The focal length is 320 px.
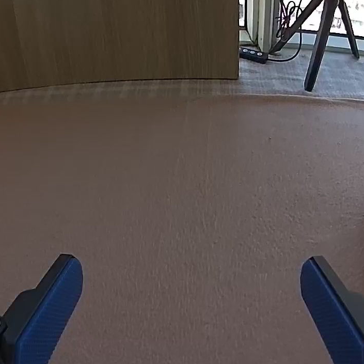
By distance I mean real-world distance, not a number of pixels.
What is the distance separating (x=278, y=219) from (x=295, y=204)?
0.028 meters

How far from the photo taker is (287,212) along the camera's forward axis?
1.035 ft

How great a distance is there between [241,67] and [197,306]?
0.408 meters

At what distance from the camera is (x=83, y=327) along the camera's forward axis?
0.252 m

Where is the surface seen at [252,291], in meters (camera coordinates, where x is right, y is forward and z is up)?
(0.061, 0.263, -0.097)

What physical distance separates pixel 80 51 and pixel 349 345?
0.539m

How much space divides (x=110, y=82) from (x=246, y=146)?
0.899 feet

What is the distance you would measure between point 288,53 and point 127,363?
558 mm

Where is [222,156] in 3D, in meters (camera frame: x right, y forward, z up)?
(0.048, 0.374, 0.030)

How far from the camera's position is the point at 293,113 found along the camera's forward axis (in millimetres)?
420

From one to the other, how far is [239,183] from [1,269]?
0.910ft

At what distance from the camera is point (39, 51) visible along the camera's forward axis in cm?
48.9

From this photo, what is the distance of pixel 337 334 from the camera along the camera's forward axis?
75 mm

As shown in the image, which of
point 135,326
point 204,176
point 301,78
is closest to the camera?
point 135,326

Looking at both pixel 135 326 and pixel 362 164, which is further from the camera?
pixel 362 164

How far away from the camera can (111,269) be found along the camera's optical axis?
0.289 metres

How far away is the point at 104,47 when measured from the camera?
478 mm

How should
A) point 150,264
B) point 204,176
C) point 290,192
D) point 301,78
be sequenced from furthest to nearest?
point 301,78
point 204,176
point 290,192
point 150,264

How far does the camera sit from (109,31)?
460mm

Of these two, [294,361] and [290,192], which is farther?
[290,192]

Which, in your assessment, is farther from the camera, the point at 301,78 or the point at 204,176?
the point at 301,78

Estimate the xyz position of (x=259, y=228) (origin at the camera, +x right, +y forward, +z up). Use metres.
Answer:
(0.076, 0.305, -0.046)

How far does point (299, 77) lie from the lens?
48.7 cm
